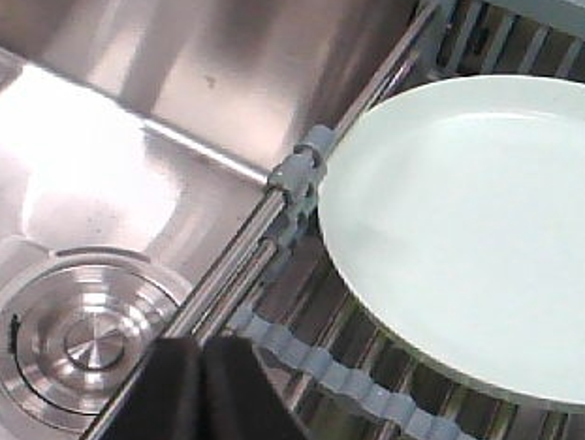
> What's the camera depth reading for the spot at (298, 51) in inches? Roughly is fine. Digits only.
21
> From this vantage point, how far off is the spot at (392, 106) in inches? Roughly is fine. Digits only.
16
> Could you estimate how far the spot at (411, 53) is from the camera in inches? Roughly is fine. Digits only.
17
